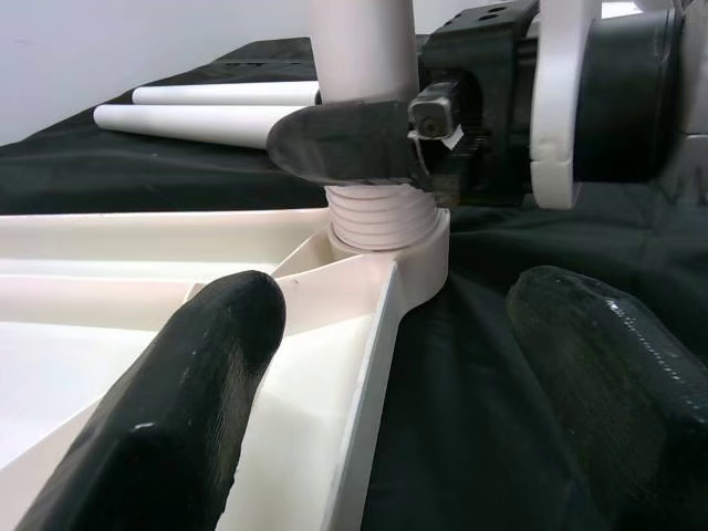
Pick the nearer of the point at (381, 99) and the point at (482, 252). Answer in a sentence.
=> Between the point at (381, 99) and the point at (482, 252), the one more in the foreground is the point at (381, 99).
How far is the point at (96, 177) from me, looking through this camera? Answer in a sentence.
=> Seen from the camera, the point at (96, 177) lies at a depth of 36.6cm.
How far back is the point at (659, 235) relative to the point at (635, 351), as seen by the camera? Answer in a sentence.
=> Compared with the point at (635, 351), the point at (659, 235) is farther from the lens by 16.1cm.
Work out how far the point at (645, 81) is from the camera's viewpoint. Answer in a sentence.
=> The camera is separated from the point at (645, 81) by 11.2cm.
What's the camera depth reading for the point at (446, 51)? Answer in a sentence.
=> As far as I can tell, the point at (446, 51) is 13.0cm from the camera.
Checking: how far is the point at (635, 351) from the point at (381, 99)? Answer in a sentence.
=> distance from the point at (635, 351) to the point at (381, 99) is roughly 12.1cm
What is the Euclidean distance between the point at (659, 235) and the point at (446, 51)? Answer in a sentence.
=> Going straight from the point at (659, 235) to the point at (446, 51) covers 16.5cm.
